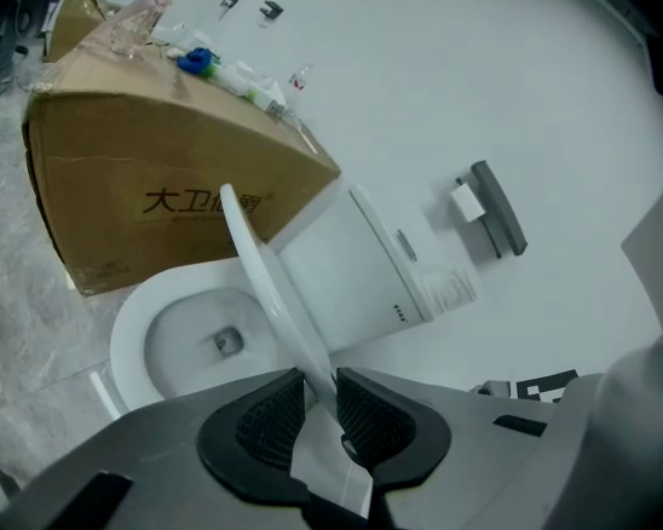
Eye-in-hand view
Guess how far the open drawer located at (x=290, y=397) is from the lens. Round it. No open drawer visible.
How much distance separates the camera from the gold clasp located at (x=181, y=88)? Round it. Not in frame.
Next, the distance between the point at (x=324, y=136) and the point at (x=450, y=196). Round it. 53 centimeters.
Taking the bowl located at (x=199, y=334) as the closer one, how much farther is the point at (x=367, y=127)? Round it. 22 centimeters.
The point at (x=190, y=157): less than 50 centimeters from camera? Yes.
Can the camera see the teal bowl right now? No.
